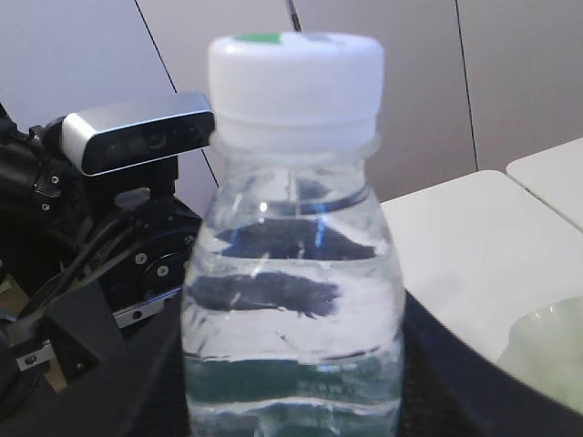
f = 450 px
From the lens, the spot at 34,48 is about 1.119 meters away.
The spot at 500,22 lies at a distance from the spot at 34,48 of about 1.197 meters.
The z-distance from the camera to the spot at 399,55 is 1.202 meters.
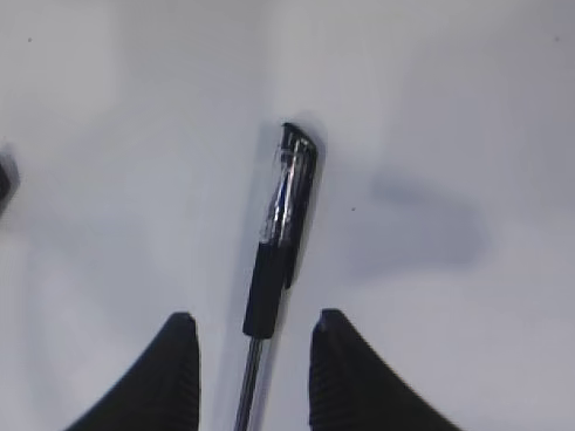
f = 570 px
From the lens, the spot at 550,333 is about 0.178 meters away.
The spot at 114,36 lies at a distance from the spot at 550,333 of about 0.168 meters.
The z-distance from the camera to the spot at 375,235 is 0.184 meters.
